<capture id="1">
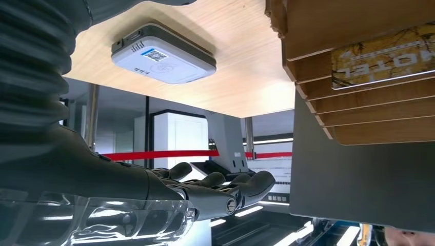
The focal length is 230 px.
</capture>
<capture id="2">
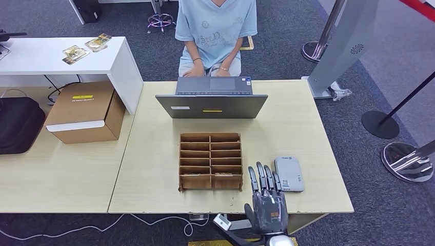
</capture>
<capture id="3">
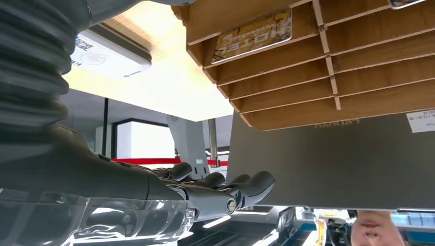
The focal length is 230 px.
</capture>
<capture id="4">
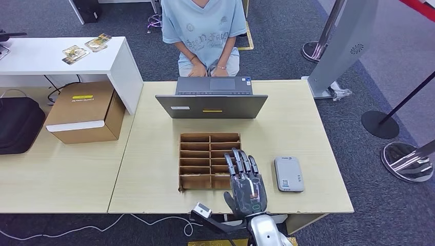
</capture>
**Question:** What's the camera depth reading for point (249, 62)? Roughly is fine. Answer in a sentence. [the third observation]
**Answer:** The depth at point (249, 62) is 21 cm.

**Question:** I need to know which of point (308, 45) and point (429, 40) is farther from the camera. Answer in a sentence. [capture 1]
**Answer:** Measured from the camera, the farther of point (308, 45) and point (429, 40) is point (308, 45).

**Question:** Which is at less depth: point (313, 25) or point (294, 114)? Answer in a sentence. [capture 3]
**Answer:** Measured from the camera, the closer of point (313, 25) and point (294, 114) is point (313, 25).

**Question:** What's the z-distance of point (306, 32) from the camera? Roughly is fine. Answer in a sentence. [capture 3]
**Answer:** From where the picture was taken, point (306, 32) is about 16 cm away.

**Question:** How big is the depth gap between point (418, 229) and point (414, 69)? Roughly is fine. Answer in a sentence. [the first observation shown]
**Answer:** From the viewpoint, point (418, 229) is farther than point (414, 69) by approximately 14 cm.

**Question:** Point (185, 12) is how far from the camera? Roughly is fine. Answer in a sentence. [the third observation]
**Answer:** The picture puts point (185, 12) at a depth of 19 cm.

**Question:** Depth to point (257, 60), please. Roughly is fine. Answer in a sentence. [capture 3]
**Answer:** Point (257, 60) has a depth from the camera of 20 cm.

